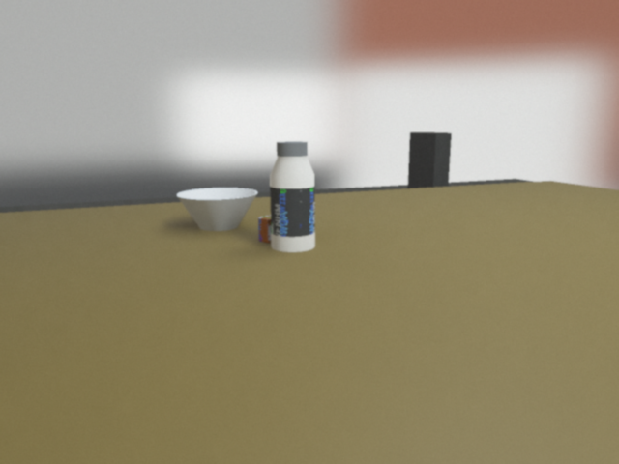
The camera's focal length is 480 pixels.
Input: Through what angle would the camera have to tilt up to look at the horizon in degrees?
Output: 13
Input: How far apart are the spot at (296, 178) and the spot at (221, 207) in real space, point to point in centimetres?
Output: 12.1
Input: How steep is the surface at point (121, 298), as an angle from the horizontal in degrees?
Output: 0
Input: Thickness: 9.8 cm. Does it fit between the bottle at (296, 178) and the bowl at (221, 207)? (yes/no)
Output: No.
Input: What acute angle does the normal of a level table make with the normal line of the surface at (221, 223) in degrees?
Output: 58
